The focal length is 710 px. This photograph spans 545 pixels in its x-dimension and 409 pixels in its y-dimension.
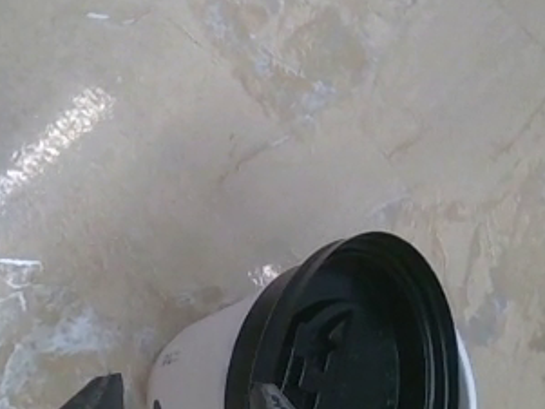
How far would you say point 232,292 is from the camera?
31.3 cm

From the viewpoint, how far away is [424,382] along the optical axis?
215 mm

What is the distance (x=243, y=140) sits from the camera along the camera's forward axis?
0.333 metres

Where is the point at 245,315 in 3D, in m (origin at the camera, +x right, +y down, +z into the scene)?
(-0.007, 0.030, 0.188)

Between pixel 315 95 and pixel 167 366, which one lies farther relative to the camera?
pixel 315 95

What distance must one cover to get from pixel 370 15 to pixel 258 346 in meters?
0.258

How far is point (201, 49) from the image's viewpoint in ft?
1.092

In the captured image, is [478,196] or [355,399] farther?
[478,196]

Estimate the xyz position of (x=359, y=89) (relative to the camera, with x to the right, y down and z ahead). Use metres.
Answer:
(0.043, -0.057, 0.371)

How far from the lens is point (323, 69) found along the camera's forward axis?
36.3 centimetres

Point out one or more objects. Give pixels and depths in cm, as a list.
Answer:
- takeout coffee (366, 380): 20.9 cm

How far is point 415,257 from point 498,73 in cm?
24.6

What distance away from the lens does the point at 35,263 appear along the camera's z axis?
276 mm

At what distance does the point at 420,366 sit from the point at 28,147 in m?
0.176

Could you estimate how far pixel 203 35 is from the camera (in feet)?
1.099

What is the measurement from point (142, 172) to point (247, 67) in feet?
0.251

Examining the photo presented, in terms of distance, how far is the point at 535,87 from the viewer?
0.432 metres
